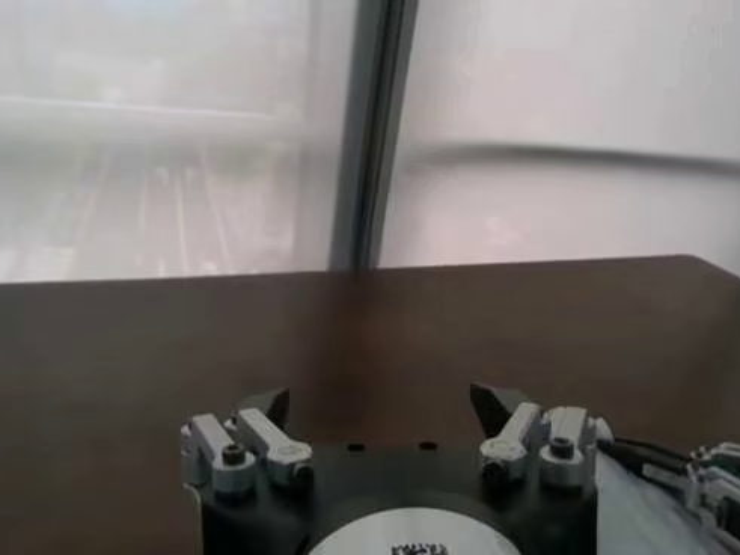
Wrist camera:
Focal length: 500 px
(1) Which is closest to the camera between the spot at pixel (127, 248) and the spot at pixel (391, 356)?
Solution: the spot at pixel (391, 356)
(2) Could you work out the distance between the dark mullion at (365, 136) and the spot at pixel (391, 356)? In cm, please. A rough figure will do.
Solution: roughly 43 cm
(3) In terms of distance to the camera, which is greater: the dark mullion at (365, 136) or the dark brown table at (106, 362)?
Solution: the dark mullion
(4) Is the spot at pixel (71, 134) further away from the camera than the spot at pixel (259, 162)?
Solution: no
